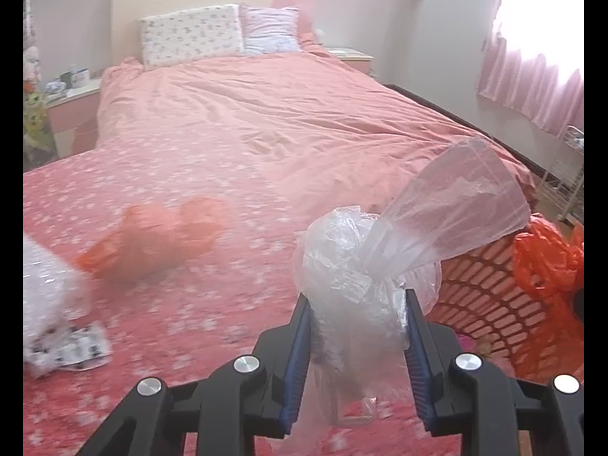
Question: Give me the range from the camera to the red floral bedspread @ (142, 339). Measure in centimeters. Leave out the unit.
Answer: 21.5

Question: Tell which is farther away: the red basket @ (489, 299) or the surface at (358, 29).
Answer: surface at (358, 29)

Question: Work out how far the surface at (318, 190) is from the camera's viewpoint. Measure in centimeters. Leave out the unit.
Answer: 77.9

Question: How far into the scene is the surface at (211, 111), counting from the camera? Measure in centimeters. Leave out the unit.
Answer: 118.2

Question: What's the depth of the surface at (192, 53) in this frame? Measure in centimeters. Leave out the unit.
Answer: 176.6

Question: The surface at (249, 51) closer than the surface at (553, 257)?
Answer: no

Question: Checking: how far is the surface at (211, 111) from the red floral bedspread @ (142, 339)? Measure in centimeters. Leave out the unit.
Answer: 112.3

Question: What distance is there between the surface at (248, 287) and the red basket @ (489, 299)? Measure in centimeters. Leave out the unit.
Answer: 36.4

